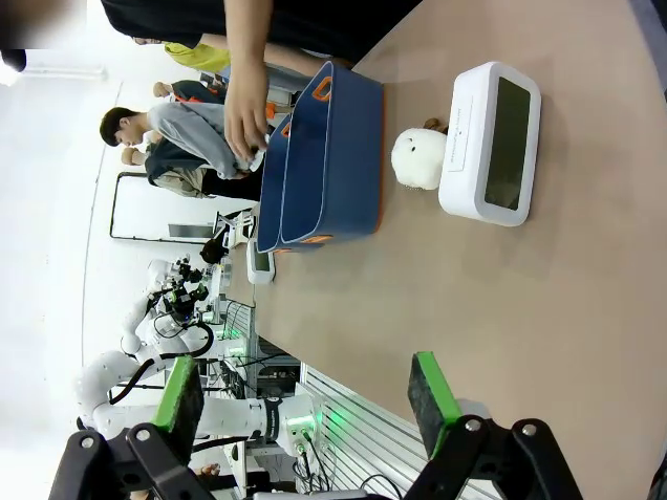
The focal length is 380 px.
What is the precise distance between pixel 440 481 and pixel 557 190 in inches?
11.15

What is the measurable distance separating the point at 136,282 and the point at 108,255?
563 mm

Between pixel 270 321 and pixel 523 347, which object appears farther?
pixel 270 321

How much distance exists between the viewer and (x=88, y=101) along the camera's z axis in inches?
177.94

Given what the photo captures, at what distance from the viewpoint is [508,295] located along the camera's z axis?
0.323 metres

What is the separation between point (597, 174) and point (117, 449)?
33.2cm

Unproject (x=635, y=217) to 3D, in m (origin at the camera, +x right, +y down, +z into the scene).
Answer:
(0.216, -0.025, 0.211)

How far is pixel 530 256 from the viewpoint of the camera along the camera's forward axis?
30.4cm

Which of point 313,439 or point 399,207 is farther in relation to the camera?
point 313,439

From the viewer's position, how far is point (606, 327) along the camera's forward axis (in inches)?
8.87

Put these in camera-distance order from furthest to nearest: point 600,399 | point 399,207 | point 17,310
point 17,310, point 399,207, point 600,399

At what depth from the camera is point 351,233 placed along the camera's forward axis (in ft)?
1.810

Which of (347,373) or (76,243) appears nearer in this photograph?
(347,373)

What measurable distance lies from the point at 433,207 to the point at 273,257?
720 millimetres

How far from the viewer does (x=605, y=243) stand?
23.4 cm

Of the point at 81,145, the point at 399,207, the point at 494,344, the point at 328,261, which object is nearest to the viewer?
the point at 494,344

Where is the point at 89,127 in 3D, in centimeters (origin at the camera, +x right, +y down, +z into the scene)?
(-354.8, -180.5, 453.3)

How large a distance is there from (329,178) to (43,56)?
5877 mm

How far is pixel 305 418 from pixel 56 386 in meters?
5.030

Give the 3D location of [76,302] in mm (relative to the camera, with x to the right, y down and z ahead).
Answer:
(-3533, 701, 4337)

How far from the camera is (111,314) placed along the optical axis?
4.576m

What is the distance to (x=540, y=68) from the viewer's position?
0.965 ft

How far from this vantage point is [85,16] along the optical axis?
339.7 cm
